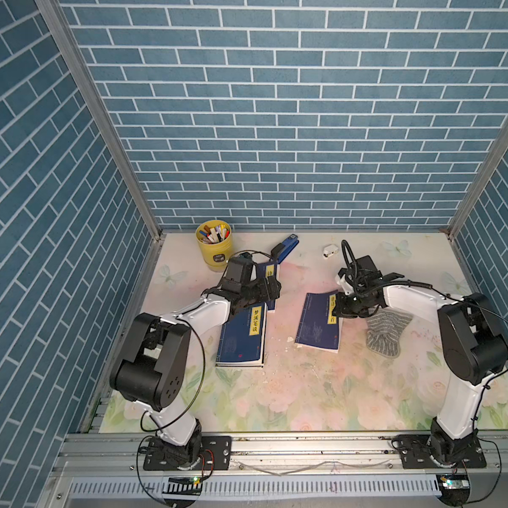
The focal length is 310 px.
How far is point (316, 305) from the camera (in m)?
1.011
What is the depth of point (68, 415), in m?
0.780
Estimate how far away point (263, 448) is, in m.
0.770
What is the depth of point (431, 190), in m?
1.121
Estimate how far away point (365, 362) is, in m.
0.903
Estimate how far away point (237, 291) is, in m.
0.748
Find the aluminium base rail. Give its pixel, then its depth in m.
(328, 455), 0.768 m
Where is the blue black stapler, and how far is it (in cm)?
(280, 251), 111.9 cm
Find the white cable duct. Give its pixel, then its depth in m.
(382, 485), 0.716 m
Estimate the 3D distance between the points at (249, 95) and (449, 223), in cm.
90.0
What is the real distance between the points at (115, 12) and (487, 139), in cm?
107.2
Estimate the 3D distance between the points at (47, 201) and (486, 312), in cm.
93.9
